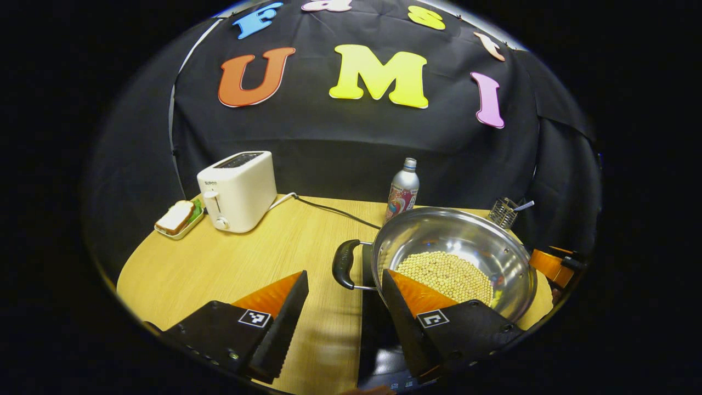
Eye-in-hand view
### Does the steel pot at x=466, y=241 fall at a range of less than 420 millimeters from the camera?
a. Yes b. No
a.

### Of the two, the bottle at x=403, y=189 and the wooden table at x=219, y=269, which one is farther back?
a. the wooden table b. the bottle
b.

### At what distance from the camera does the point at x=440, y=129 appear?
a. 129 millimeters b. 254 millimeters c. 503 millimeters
c.

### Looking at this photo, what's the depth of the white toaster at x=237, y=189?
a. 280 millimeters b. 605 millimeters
a.

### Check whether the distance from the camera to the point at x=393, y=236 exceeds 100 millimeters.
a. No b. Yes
b.

